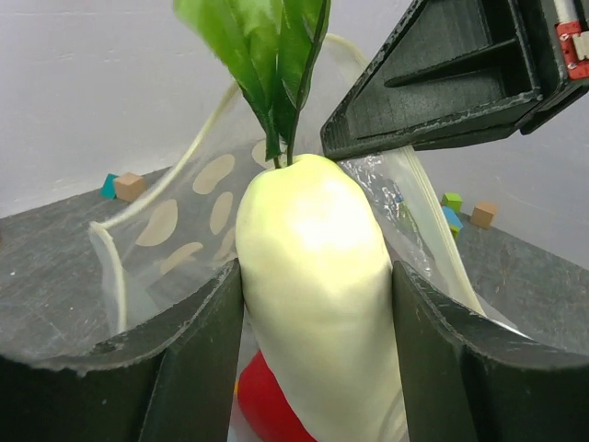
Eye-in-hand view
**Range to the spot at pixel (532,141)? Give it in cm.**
I'd say 55 cm.

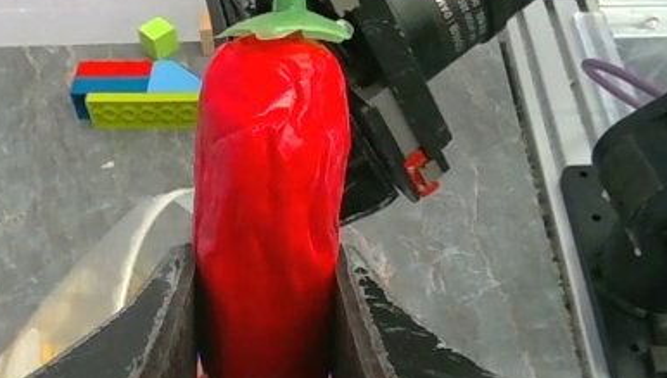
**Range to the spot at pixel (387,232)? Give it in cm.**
I'd say 54 cm.

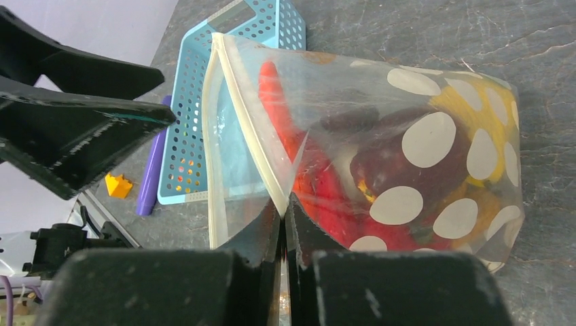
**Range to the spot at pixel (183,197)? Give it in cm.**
I'd say 37 cm.

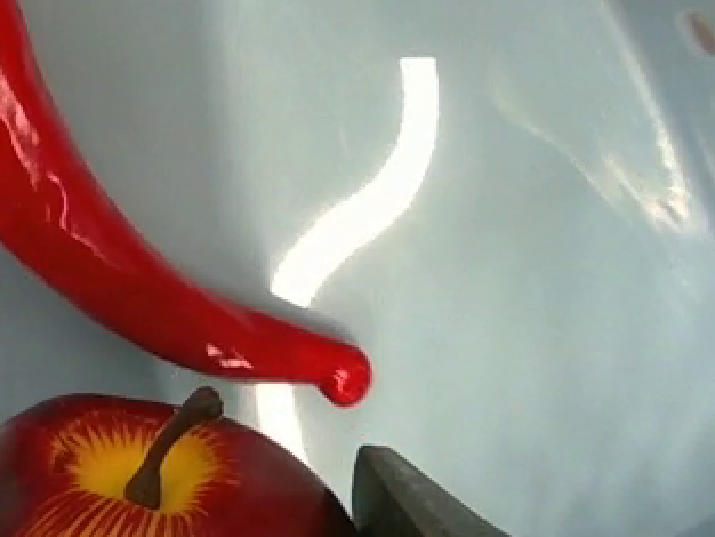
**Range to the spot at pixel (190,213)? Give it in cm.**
I'd say 17 cm.

